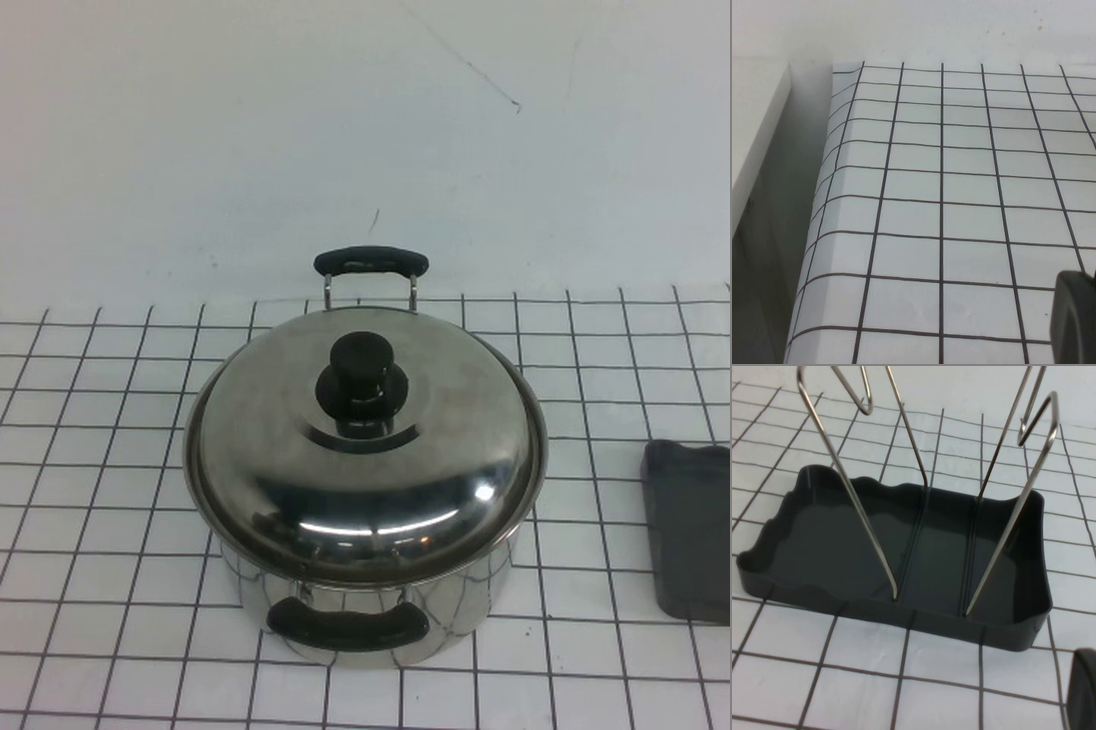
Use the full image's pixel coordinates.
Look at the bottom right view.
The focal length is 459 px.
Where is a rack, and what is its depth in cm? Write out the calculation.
Position in the image: (832, 549)
Endpoints: (784, 498), (1042, 508)
Size in pixels = √((1042 − 784)² + (508 − 498)²) = 258 px
Actual size ≈ 23.0 cm
Distance from the camera = focal length × actual size ÷ size in pixels = 459 × 23.0 ÷ 258 = 40.9 cm
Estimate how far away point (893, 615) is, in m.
0.32
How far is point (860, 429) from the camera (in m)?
0.53
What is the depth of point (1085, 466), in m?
0.54
